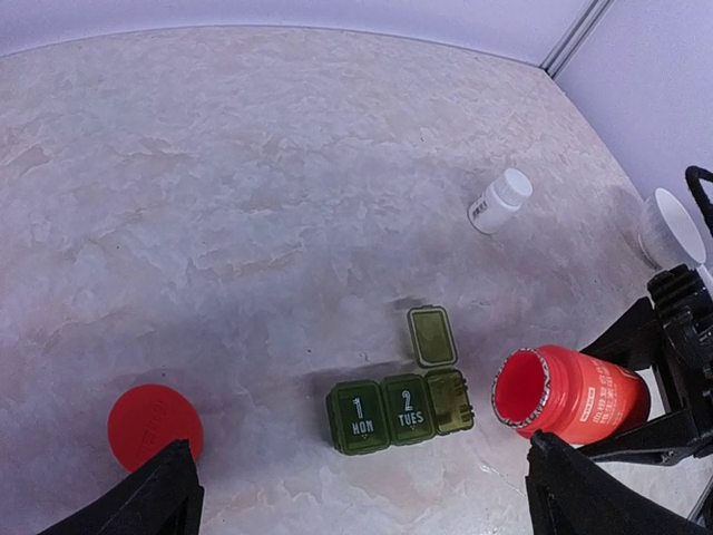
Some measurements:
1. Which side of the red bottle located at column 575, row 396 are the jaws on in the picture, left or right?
left
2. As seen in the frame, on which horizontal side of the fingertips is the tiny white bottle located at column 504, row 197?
right
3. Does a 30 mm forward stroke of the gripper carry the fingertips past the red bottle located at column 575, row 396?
No.
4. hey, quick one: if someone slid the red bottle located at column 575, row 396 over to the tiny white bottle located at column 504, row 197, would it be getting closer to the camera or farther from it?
farther
